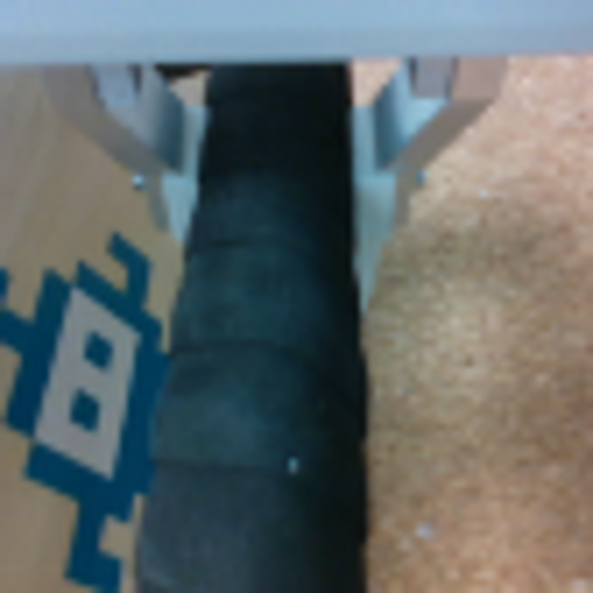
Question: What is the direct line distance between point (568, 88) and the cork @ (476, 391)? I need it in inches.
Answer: My estimate is 5.4 inches.

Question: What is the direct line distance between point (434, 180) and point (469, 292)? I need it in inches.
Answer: My estimate is 2.2 inches.

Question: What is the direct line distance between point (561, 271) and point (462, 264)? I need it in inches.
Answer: My estimate is 1.4 inches.

